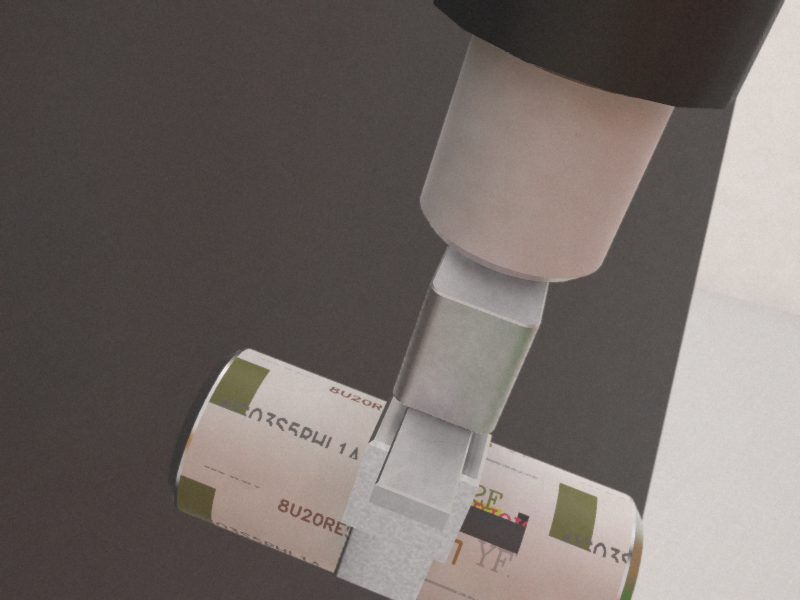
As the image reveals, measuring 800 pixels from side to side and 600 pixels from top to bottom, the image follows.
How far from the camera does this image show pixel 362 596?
1.744 ft

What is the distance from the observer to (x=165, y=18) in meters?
0.294

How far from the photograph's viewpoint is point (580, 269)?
19.6cm

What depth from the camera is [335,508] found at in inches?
9.32

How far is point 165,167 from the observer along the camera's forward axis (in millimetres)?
313

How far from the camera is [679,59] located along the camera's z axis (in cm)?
15.7

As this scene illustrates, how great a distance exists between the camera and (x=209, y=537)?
1.300 feet

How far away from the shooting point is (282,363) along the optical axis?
26.3 centimetres

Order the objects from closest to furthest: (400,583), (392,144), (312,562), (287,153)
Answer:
(400,583)
(312,562)
(287,153)
(392,144)

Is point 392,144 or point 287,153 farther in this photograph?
point 392,144

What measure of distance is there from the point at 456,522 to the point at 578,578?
5.6 centimetres

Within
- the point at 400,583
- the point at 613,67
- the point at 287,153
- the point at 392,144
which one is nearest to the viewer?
the point at 613,67

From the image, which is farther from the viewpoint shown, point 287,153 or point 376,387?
point 376,387

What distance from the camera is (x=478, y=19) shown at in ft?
0.539

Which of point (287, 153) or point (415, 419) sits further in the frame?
point (287, 153)

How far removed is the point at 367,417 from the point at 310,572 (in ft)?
0.847

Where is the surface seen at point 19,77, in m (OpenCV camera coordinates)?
(-0.115, -0.067, 0.259)

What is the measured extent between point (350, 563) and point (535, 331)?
0.088m

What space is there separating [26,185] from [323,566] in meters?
0.151

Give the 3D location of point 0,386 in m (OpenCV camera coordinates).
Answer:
(-0.133, 0.029, 0.286)

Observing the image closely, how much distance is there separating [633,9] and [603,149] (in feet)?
0.108

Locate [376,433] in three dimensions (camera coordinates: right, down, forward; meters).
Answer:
(-0.005, 0.030, 0.195)

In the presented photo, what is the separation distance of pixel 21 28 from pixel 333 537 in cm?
17.6
